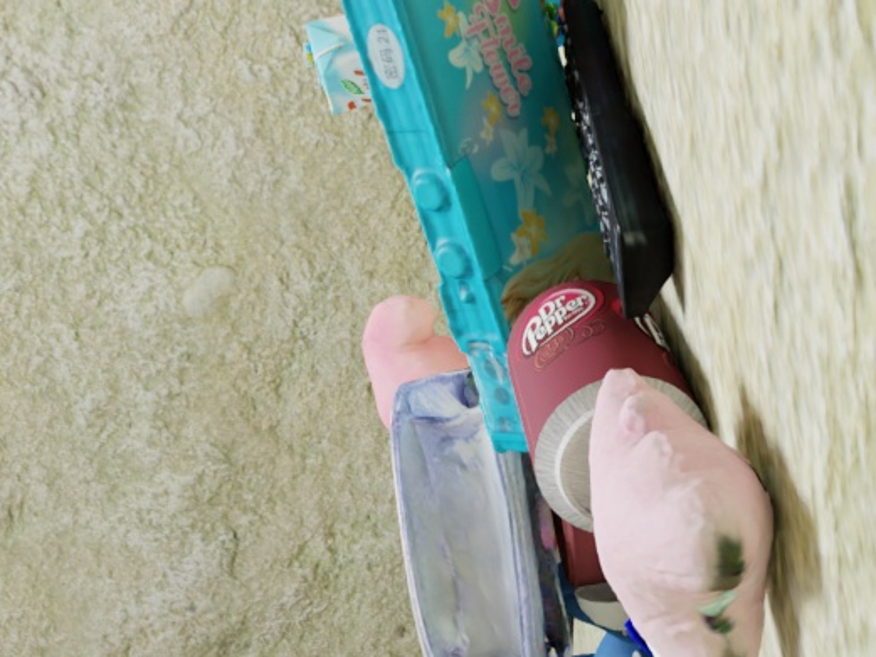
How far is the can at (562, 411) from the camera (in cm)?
58.7
